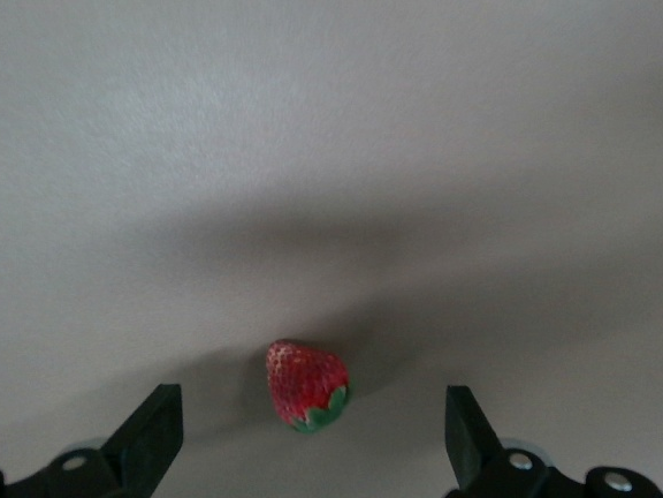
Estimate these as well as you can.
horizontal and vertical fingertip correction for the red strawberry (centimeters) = 0.3 left, 0.7 up
